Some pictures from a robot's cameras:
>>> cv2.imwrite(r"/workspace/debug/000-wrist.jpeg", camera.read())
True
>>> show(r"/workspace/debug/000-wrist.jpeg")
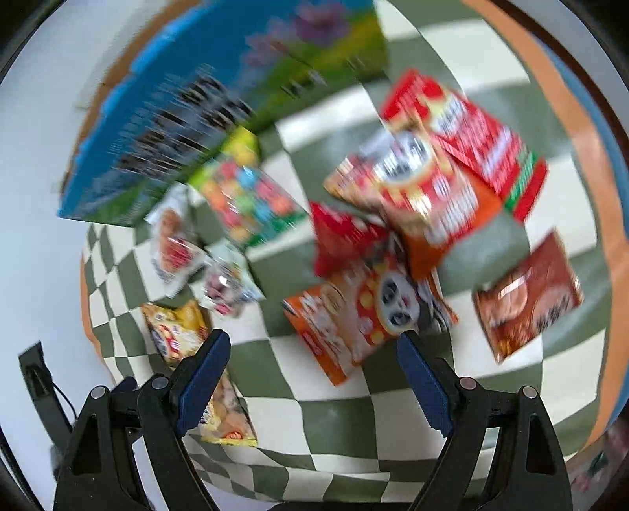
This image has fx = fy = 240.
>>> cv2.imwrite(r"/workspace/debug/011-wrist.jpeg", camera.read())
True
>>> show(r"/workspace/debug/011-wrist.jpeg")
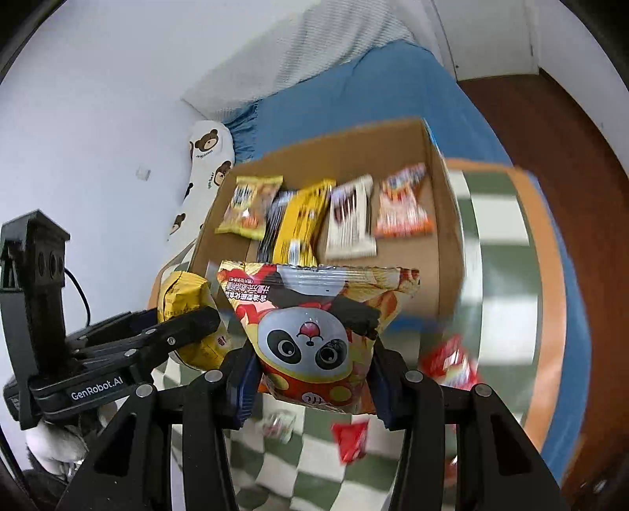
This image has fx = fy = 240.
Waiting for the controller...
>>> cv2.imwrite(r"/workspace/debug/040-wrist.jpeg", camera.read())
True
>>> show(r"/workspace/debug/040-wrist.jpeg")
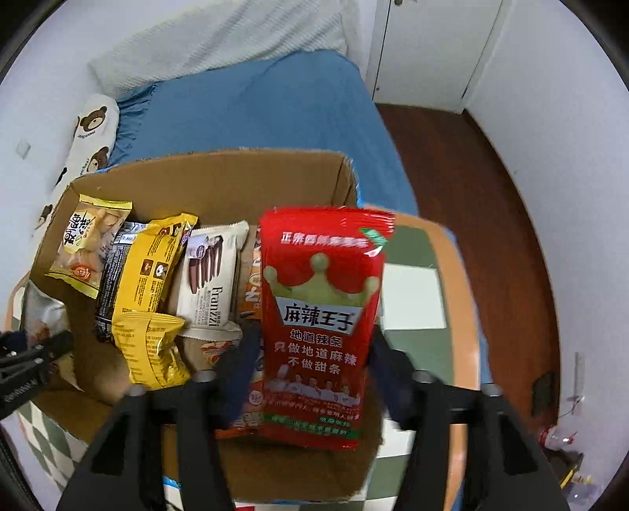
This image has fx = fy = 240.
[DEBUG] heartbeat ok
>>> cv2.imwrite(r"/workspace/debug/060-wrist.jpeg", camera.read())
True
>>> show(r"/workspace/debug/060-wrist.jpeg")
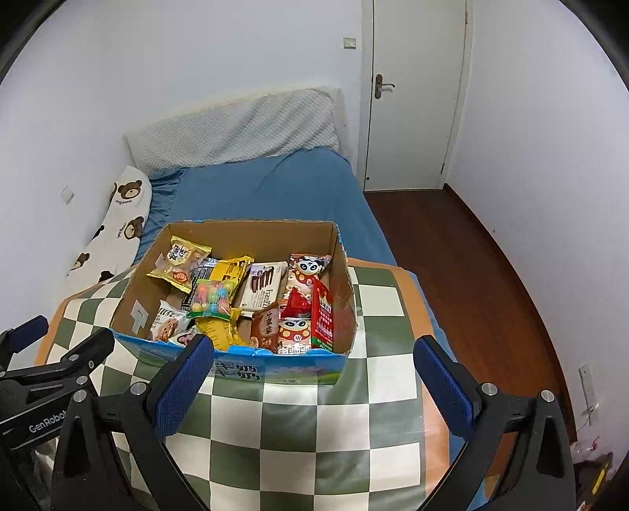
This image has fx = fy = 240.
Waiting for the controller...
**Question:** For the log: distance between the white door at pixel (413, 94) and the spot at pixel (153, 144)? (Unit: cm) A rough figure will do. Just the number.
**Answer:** 184

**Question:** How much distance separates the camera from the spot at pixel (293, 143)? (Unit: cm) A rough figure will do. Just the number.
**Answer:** 146

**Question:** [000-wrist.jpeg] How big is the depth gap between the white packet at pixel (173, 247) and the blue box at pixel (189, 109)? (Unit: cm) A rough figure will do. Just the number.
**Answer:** 8

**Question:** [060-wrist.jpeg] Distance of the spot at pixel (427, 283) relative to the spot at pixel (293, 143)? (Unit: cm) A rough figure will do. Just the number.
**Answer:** 122

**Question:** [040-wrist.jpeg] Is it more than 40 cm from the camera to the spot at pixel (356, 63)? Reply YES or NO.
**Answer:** YES

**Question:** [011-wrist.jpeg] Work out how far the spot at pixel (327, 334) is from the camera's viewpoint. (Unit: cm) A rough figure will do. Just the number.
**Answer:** 8

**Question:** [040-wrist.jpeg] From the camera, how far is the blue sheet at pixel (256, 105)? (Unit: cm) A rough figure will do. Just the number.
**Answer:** 77

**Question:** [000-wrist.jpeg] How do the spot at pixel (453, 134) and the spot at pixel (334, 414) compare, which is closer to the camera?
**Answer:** spot at pixel (453, 134)

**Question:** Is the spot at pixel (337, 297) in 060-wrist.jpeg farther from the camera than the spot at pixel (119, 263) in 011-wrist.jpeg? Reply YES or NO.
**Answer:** NO

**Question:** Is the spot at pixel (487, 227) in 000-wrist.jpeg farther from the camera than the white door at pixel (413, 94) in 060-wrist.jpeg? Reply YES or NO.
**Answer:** NO

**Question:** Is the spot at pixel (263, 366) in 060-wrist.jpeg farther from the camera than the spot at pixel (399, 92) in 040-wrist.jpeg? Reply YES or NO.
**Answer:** NO

